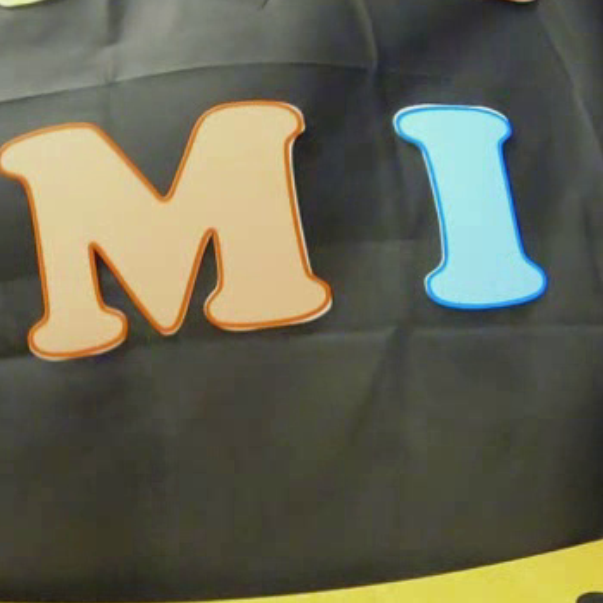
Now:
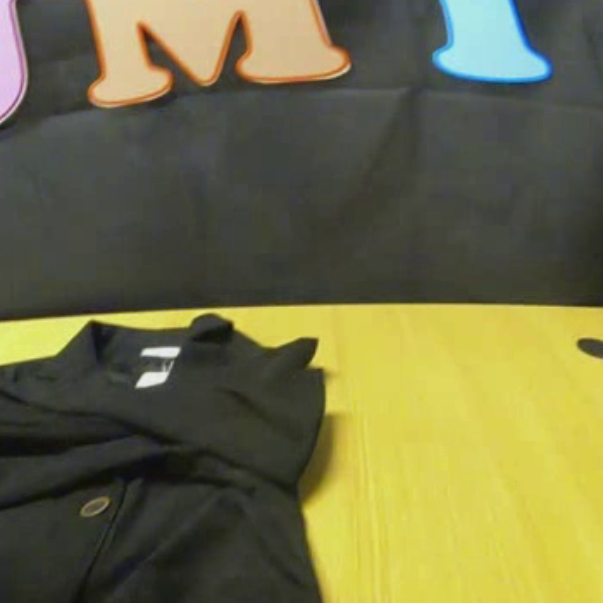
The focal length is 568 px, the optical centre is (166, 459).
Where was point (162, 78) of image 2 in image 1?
[116, 323]
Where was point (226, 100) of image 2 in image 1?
[190, 350]
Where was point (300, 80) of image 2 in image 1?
[276, 324]
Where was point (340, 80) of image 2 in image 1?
[320, 321]
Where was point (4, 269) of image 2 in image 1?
out of view
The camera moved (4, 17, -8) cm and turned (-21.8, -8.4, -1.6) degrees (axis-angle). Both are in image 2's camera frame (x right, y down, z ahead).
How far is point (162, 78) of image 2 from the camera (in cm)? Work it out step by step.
In image 1: (116, 323)
Lens distortion: too large to triangulate
Estimated depth: about 58.8 cm
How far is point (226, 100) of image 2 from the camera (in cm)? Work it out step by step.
In image 1: (190, 350)
Lens distortion: too large to triangulate
Estimated depth: about 59.4 cm
